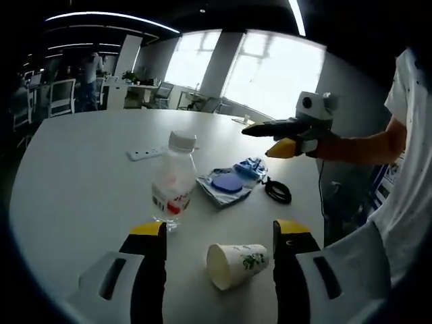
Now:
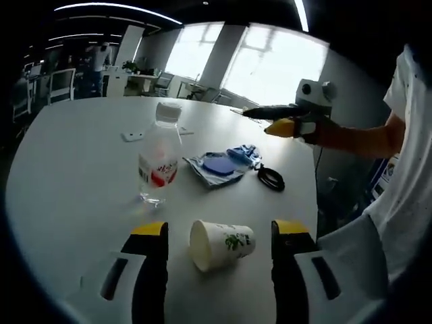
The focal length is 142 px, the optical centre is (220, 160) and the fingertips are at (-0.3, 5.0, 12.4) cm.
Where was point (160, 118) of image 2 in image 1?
[173, 149]
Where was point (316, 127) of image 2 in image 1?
[317, 144]
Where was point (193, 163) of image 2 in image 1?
[202, 181]
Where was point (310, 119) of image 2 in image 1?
[312, 136]
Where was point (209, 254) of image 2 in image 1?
[228, 275]
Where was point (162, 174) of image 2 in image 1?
[178, 203]
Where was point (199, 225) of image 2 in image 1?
[216, 249]
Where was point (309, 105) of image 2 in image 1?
[310, 120]
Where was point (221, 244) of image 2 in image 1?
[239, 265]
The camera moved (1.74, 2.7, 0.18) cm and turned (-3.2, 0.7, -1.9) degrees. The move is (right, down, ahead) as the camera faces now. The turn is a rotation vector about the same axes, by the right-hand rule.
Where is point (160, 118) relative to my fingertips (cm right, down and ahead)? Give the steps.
Same point in image 1: (173, 149)
Lens distortion: too large to triangulate
Estimated depth ≈ 15.3 cm
Right of the camera ≈ -7.1 cm
Down from the camera ≈ -5.0 cm
From the fingertips = (right, down, depth) − fingertips = (-7.1, -5.0, 15.3) − (-0.3, 5.0, 12.4) = (-6.8, -10.0, 2.9) cm
Between the fingers? no
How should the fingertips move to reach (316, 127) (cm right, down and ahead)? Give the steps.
Same point in image 1: (317, 144)
Lens distortion: too large to triangulate
Estimated depth ≈ 22.9 cm
Right of the camera ≈ 19.0 cm
Down from the camera ≈ -6.4 cm
From the fingertips = (right, down, depth) − fingertips = (19.0, -6.4, 22.9) − (-0.3, 5.0, 12.4) = (19.3, -11.4, 10.5) cm
Between the fingers? no
